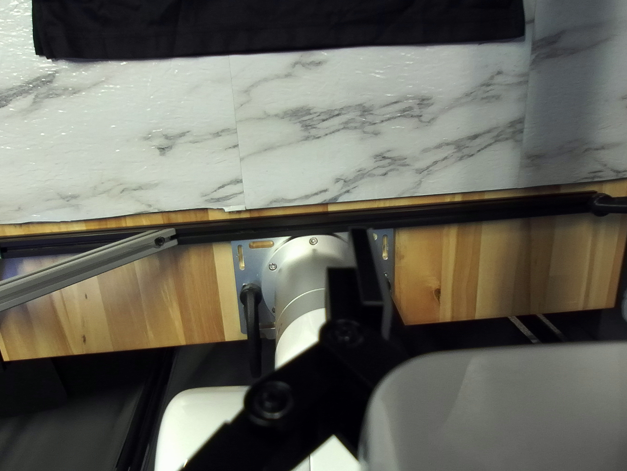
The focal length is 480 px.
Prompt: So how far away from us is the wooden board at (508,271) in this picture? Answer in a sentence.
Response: The depth of the wooden board at (508,271) is 59.3 centimetres.

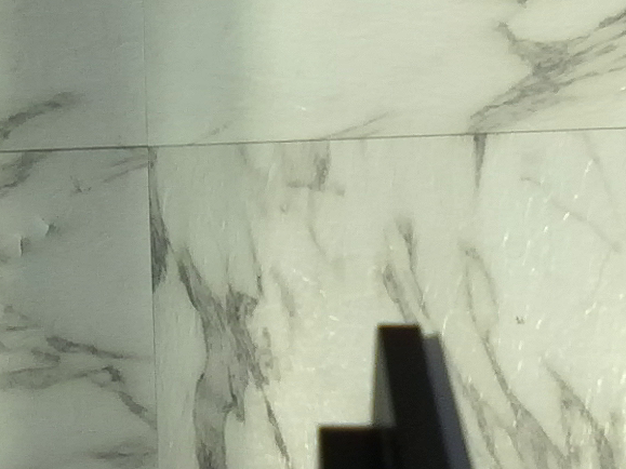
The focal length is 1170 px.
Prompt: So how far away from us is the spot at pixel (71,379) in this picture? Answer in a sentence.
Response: The depth of the spot at pixel (71,379) is 64.5 centimetres.

